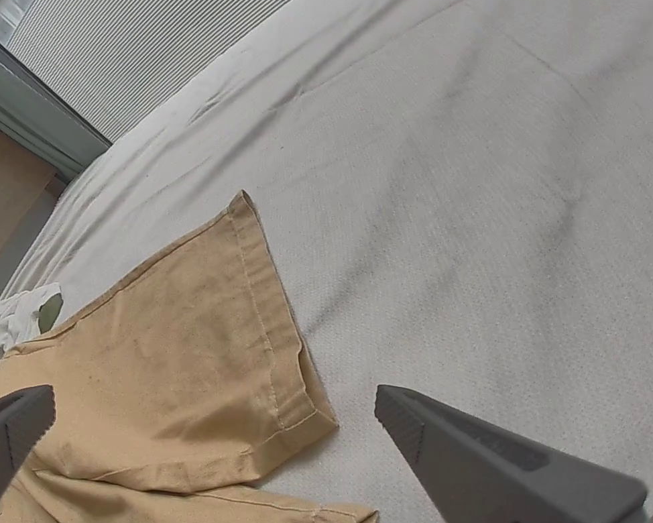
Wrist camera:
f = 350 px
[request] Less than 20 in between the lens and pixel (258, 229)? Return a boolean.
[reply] True
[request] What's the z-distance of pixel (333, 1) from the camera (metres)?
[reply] 0.551
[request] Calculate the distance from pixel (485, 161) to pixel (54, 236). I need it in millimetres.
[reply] 1032
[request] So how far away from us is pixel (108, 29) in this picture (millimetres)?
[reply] 858
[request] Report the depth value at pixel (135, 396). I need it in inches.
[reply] 9.8
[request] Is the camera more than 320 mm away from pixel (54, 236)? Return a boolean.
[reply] True
